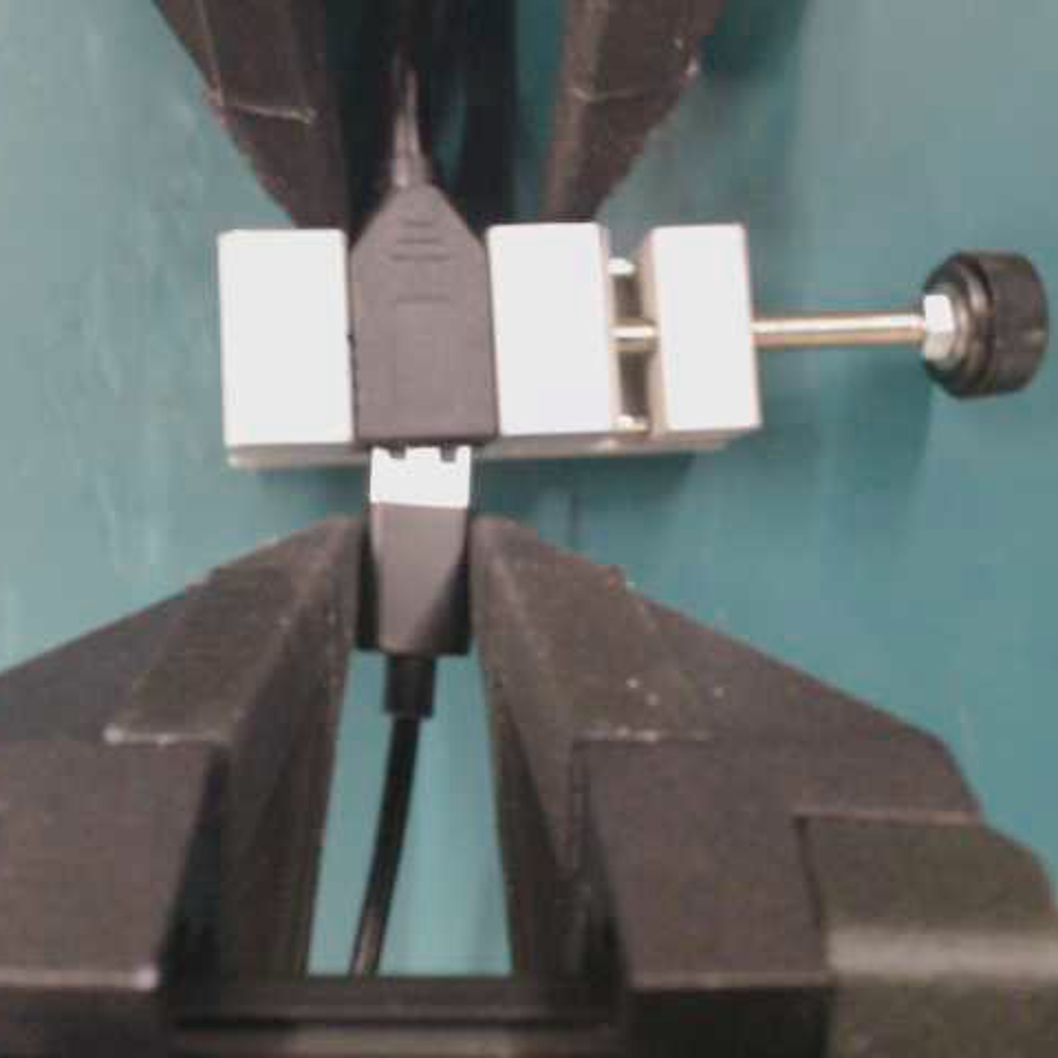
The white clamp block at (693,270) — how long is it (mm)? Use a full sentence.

The real-world length of the white clamp block at (693,270) comes to approximately 25 mm.

